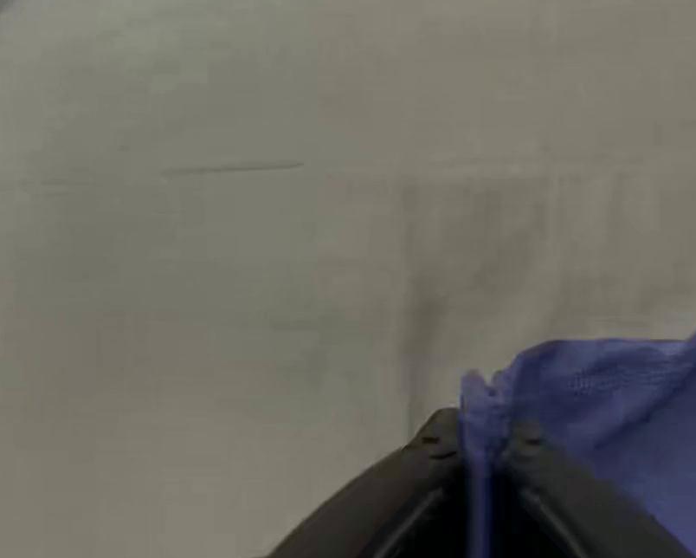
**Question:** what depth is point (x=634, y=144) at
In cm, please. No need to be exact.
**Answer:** 24 centimetres.

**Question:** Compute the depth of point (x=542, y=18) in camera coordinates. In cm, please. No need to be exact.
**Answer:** 31 centimetres.

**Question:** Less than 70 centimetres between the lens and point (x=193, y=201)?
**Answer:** Yes.

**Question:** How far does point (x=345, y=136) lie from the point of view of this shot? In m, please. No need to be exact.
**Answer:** 0.29 metres.

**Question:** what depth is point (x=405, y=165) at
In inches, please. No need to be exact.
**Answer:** 10 inches.

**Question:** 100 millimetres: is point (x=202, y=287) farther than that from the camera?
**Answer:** Yes.

